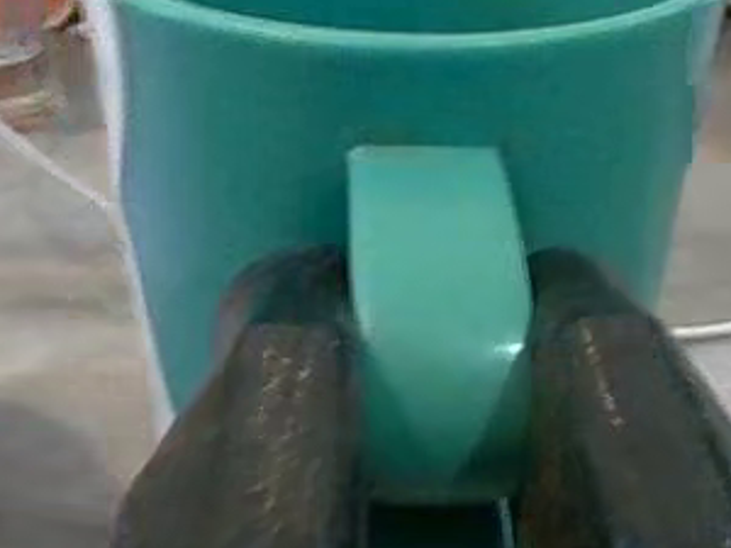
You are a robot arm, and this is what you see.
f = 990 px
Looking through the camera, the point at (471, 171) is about 9.3 centimeters away.
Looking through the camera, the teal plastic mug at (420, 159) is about 9.4 centimeters away.
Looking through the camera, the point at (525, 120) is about 9.7 centimeters away.
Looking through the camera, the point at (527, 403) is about 7.6 centimeters away.
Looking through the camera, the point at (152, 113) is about 10.9 centimeters away.
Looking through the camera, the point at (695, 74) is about 11.5 centimeters away.
